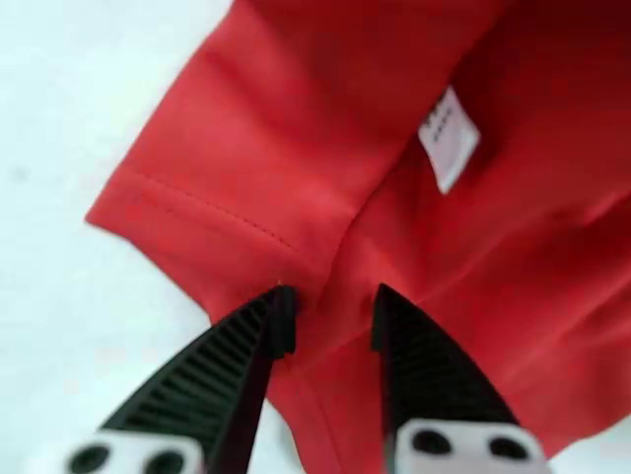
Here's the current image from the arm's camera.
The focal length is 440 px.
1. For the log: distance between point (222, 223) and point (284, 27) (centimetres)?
5.6 cm.
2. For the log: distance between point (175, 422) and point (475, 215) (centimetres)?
9.9 cm.
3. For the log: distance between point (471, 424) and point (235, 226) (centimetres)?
8.2 cm.
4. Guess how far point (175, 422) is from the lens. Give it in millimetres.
81 mm.
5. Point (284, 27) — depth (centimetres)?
11.0 cm.
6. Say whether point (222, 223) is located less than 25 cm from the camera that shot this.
Yes.
